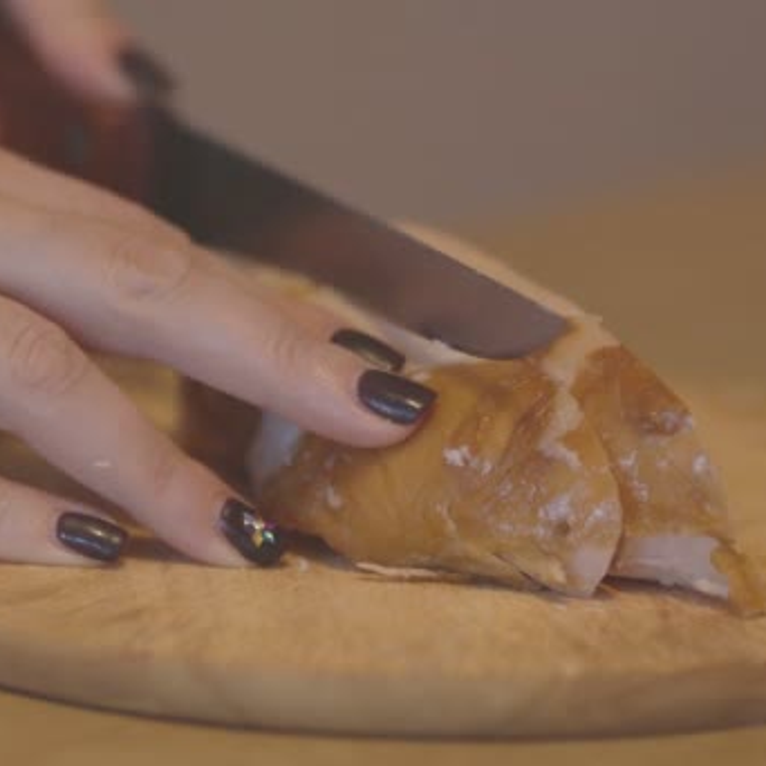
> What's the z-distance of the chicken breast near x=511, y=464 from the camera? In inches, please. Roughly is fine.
17 inches.
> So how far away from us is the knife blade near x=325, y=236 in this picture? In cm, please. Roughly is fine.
About 50 centimetres from the camera.
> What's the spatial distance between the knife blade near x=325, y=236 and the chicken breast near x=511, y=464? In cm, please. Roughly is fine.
approx 8 centimetres
